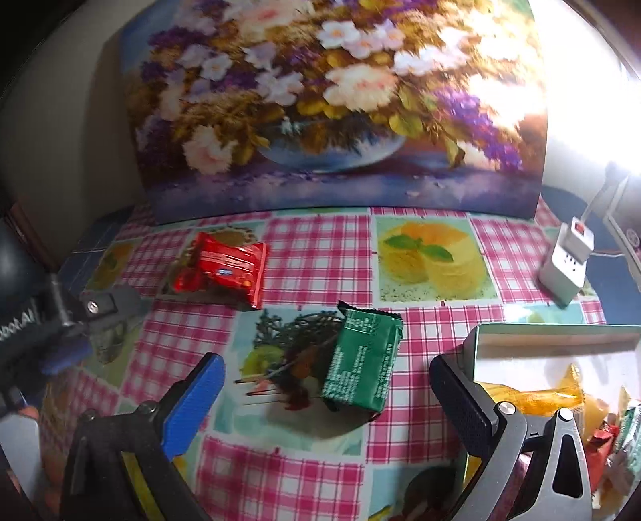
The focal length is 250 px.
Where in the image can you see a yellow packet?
(532, 397)

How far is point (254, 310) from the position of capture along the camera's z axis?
21.6 centimetres

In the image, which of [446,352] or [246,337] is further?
[246,337]

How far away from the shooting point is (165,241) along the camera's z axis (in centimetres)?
31.1

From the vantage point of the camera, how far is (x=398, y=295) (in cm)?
20.5

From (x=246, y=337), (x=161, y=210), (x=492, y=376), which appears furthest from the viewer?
(x=161, y=210)

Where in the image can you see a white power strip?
[567, 265]

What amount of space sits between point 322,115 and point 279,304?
0.669 ft

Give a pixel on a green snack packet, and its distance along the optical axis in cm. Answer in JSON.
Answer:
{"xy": [362, 366], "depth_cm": 14.9}

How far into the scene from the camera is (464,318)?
0.594 ft

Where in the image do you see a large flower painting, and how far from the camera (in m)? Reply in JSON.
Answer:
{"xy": [332, 109], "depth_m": 0.216}

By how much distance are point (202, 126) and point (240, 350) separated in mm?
274

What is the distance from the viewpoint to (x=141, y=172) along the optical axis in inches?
11.23

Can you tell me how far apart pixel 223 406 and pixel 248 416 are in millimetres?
23

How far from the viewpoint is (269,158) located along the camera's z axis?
0.262 metres

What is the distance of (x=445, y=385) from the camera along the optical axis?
88 mm

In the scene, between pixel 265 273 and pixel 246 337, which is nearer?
pixel 246 337

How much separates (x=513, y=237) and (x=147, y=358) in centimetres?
42.9

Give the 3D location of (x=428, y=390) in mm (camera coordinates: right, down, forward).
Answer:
(75, 78, 153)

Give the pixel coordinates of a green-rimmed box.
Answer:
[557,335]

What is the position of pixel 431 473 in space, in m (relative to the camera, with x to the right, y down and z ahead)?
(0.072, 0.128, 0.116)

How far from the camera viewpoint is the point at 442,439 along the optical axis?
130 millimetres
